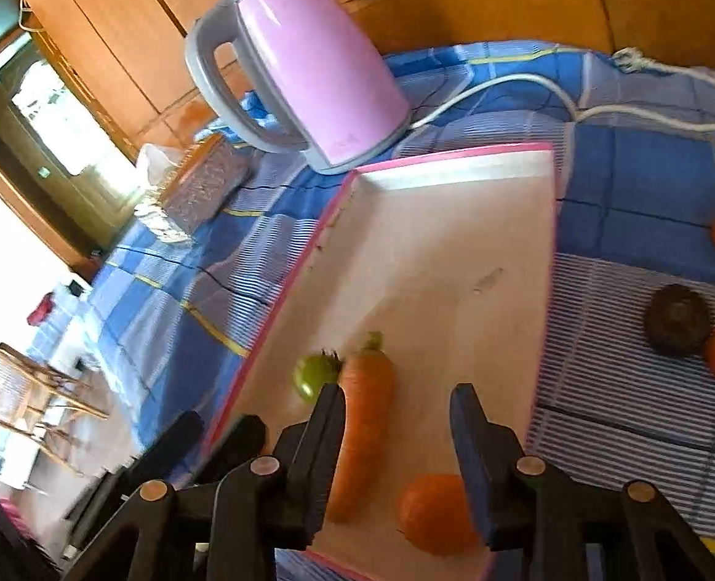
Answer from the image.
**What's the camera depth reading for the spot at (x=474, y=200)? Tell me briefly.**
It's 11.0 inches away.

**What's the camera depth reading for the spot at (x=363, y=439)? Tell me briefly.**
It's 7.2 inches away.

**What's the camera depth reading for the spot at (x=448, y=234)? Tell me briefly.**
It's 10.7 inches away.

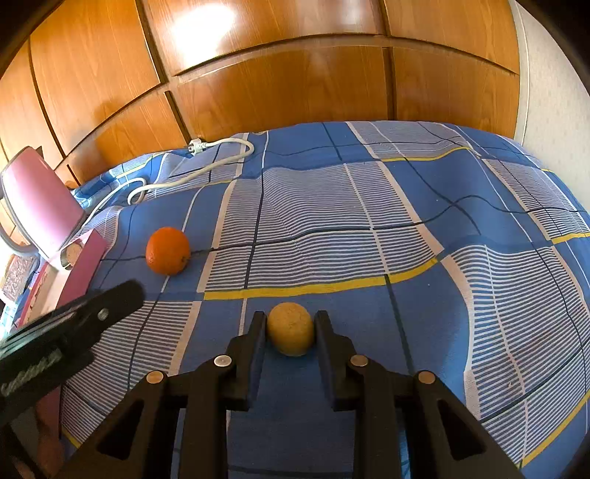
**What's the camera depth reading for the spot at (x=439, y=94)? Tell me briefly.**
It's 10.7 inches away.

**What's the camera depth reading for the spot at (x=469, y=204)? Tell me briefly.**
It's 5.2 inches away.

**What's the camera depth reading for the spot at (x=165, y=202)? Tell me briefly.**
It's 9.3 inches away.

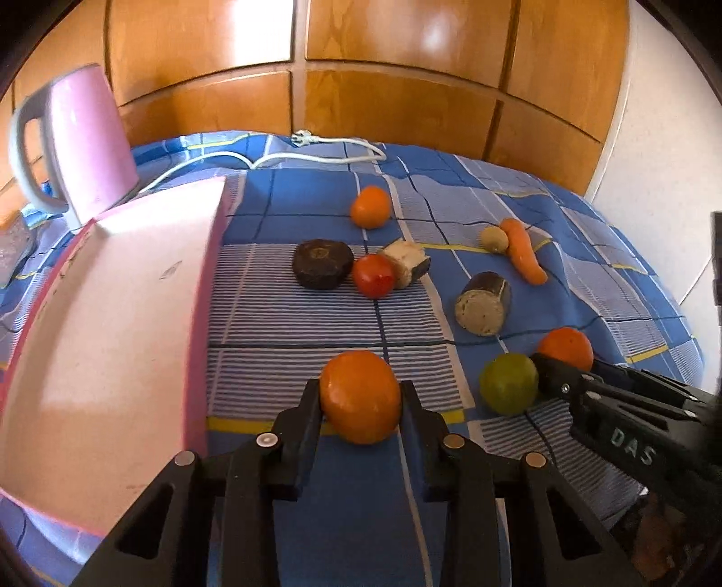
**What's the camera depth reading for the spot at (x=411, y=362)? Tell me briefly.**
It's 5.9 inches away.

**What's the camera depth reading for the spot at (x=273, y=220)? Tell me briefly.**
It's 9.4 inches away.

**What's the camera depth reading for the spot at (x=349, y=92)? Tell me briefly.**
It's 14.2 inches away.

